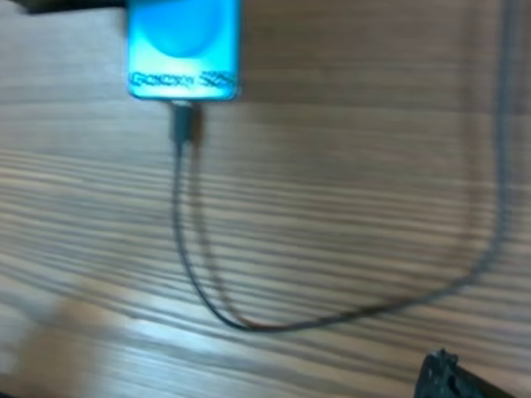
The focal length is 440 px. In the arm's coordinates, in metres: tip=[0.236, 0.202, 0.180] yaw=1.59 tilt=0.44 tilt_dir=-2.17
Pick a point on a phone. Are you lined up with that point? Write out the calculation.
Phone: at (186, 26)
Going straight down, the gripper lands at: (320, 219)
Error right in the picture ≈ -0.084 m
Error up in the picture ≈ 0.117 m
Picture right, in the arm's axes = (cos(yaw), sin(yaw)) = (cos(1.59), sin(1.59)) = (-0.019, 1.000)
Picture up, in the arm's axes = (-sin(yaw), cos(yaw)) = (-1.000, -0.019)
Move = error right × picture right + error up × picture up = -0.084 × (-0.019, 1.000) + 0.117 × (-1.000, -0.019) = (-0.115, -0.086) m
Target = tip + move = (0.236, 0.202) + (-0.115, -0.086) = (0.121, 0.116) m
Distance to move = √((-0.115)² + (-0.086)²) = 0.144 m
Lined up (within 0.02 m)? 0.144 ≥ 0.02, so no
